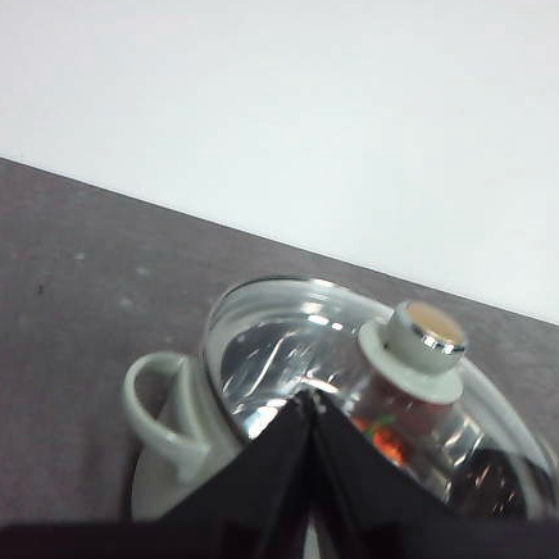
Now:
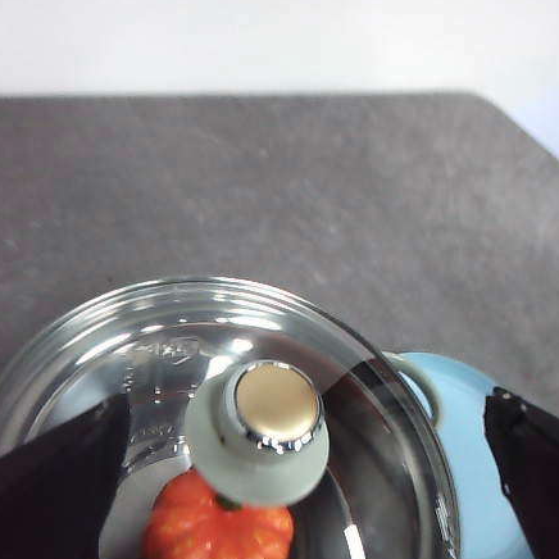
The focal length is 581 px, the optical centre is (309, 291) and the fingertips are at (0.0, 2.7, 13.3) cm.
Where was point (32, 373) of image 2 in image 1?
[245, 305]
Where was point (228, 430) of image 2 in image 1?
[396, 329]
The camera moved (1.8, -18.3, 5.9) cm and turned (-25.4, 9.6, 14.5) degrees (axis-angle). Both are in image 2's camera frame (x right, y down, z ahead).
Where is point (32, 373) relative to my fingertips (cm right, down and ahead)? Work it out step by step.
In image 1: (245, 305)
Lens distortion: small
Without the rotation = (245, 305) rotated by (25.4, -9.6, -14.5) degrees = (103, 62)
Disparity in y = 62 - 373 = -311 px
Pixels from centre = 62 - 291 = -229 px
Depth = (focal length · move down - pixels from centre · move ahead) / disparity = (581 · (-18.3) - (-229) · 5.9) / (-311) = (-10632.3 - (-1351.1)) / (-311) = -9281.2 / (-311) = 29.8 cm
Right of the camera = (x - centre x) · depth / focal length = (32 - 309) · 29.8 / 581 = -14.2 cm
Down from the camera = (y - centre y) · depth / focal length = (373 - 291) · 29.8 / 581 = 4.2 cm
From the fingertips = (right, down, depth) - fingertips = (-14.2, 4.2, 29.8) - (0.0, 2.7, 13.3) = (-14.2, 1.5, 16.5) cm
Between the fingers? no
